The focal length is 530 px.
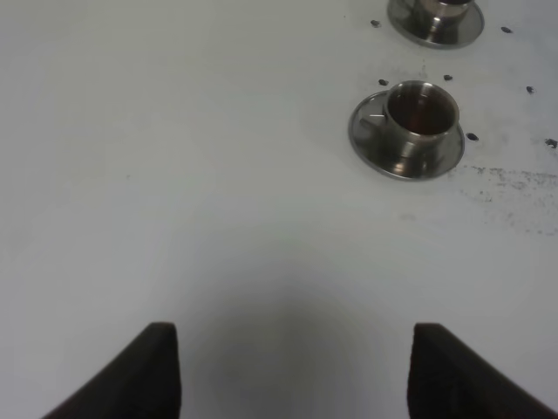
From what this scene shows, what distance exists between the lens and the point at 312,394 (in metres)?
0.335

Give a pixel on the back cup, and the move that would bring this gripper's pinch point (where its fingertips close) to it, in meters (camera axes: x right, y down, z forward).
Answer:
(437, 15), offset (0.144, -0.220, 0.391)

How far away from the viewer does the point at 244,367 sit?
0.339 m

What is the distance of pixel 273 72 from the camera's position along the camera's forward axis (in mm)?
481

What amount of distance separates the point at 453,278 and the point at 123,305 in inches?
9.20

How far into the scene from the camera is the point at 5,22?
18.92 inches

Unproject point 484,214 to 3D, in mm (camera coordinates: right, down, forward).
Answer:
(159, 1, 421)

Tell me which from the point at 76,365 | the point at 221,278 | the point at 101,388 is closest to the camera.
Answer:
the point at 101,388

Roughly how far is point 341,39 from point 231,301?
0.288 m

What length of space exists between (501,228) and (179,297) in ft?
0.825

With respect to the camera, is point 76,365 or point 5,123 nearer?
point 76,365

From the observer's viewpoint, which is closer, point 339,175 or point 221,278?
point 221,278

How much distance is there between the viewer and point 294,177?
0.422m

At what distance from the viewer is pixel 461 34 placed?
0.527 m

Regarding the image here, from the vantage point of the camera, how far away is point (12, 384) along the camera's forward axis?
321 mm

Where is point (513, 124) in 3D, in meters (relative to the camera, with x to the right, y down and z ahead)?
(0.204, -0.079, 0.475)

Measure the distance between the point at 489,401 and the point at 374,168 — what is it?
0.356 meters

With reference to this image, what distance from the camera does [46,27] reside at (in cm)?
48.2
